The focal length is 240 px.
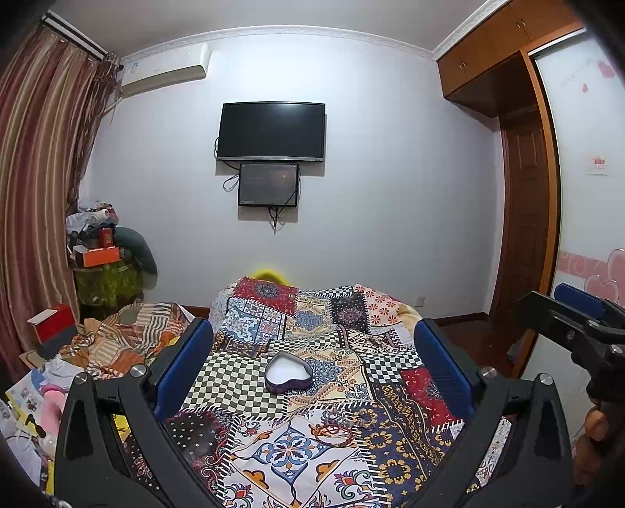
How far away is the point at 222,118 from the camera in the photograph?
1412 mm

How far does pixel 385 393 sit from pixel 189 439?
37.8cm

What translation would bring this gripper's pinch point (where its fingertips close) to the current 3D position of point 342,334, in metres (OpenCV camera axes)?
(0.088, 0.213, 0.562)

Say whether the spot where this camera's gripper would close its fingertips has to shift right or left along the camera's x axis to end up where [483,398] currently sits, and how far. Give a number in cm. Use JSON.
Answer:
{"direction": "right", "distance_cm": 5.5}

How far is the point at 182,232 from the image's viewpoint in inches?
62.34

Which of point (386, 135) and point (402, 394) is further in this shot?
point (386, 135)

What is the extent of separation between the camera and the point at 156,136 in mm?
1437

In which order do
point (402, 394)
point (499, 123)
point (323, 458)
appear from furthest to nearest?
point (499, 123), point (402, 394), point (323, 458)

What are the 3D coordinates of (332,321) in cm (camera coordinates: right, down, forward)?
(7.4, 26.2, 88.6)

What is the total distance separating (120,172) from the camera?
1436 mm

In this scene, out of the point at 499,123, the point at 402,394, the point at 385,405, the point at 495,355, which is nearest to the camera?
the point at 385,405

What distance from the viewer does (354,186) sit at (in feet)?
5.413

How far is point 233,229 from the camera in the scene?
1.625 meters

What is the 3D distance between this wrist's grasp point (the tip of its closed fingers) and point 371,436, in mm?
290

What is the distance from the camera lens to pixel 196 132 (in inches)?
58.03

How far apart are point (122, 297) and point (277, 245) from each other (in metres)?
1.092

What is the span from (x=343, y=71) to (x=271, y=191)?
1.146m

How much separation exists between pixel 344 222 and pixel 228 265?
0.888m

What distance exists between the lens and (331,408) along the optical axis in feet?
1.163

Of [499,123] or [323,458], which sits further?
[499,123]

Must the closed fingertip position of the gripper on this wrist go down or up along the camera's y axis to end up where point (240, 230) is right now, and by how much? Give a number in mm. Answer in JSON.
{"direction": "up", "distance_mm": 187}

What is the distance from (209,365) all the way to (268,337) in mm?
271

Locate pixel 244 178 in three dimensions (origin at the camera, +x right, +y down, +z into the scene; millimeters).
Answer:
(-454, -485, 1499)

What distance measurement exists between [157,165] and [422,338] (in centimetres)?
198.8

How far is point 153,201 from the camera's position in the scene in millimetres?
1517

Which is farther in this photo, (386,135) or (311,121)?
(386,135)

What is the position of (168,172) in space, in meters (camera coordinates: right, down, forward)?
(-1.083, -0.593, 1.499)
